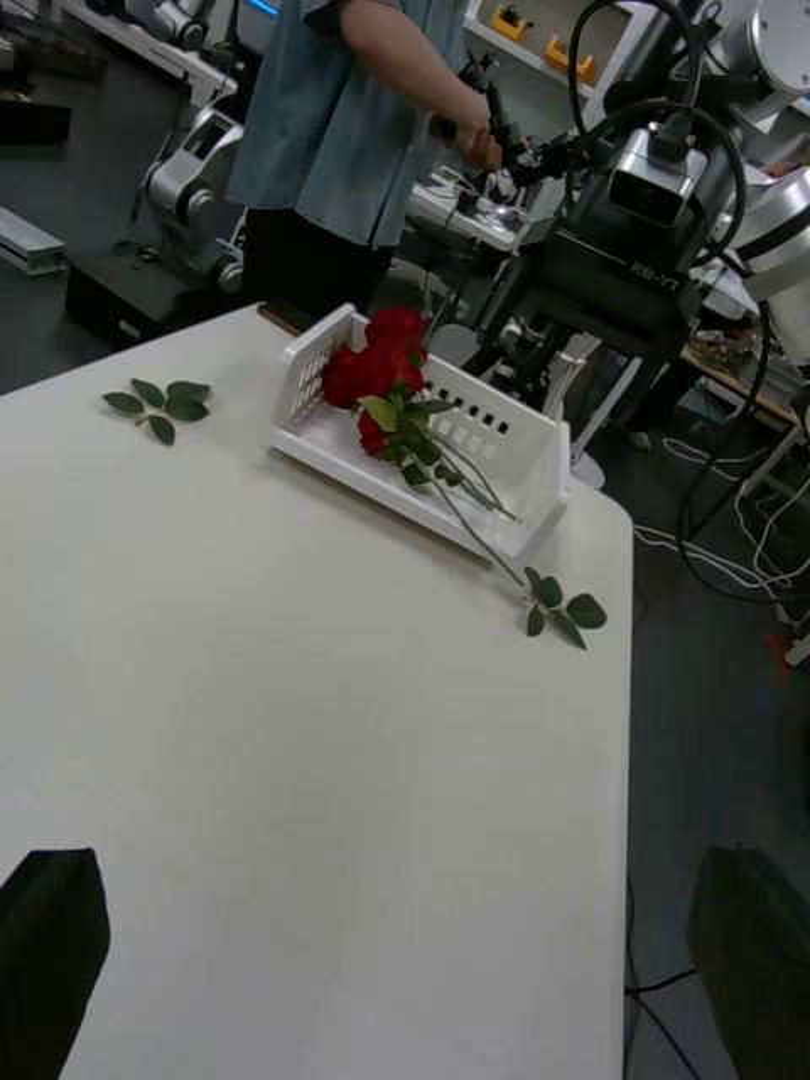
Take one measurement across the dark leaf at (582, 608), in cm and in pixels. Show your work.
Physical span ≈ 4.9 cm
Endpoints: (573, 599), (600, 626)
Span in the image = √((600 − 573)² + (626 − 599)²) = 38 px
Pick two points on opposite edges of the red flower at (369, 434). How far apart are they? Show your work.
Physical span ≈ 4.9 cm
Endpoints: (359, 422), (382, 451)
Span in the image = √((382 − 359)² + (451 − 422)²) = 37 px
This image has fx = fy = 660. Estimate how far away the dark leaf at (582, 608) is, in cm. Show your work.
Distance from the camera = focal length × physical span / span in the image = 660 × 4.9 / 38 = 85.1 cm
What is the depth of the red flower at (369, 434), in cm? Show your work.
Distance from the camera = focal length × physical span / span in the image = 660 × 4.9 / 37 = 87.4 cm
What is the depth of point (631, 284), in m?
0.44
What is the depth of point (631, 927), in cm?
143.1
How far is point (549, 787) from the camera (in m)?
0.59
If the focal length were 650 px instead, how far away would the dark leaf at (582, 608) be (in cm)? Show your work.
Distance from the camera = focal length × physical span / span in the image = 650 × 4.9 / 38 = 83.8 cm
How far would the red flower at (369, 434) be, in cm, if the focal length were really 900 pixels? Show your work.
Distance from the camera = focal length × physical span / span in the image = 900 × 4.9 / 37 = 119.2 cm
